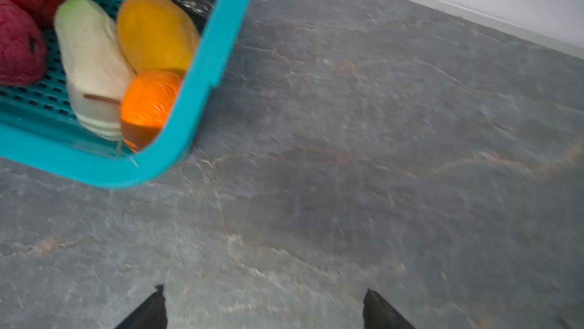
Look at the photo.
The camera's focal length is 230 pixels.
<question>If the robot turns its camera a little to the left, does the teal basket at <20, 138> move toward the middle of the view?</question>
<answer>yes</answer>
<question>If you swept your gaze across the photo from one side edge to the other, which edge, right or left, should you start from to reach the teal basket at <20, 138> as late as possible?</question>
<answer>right</answer>
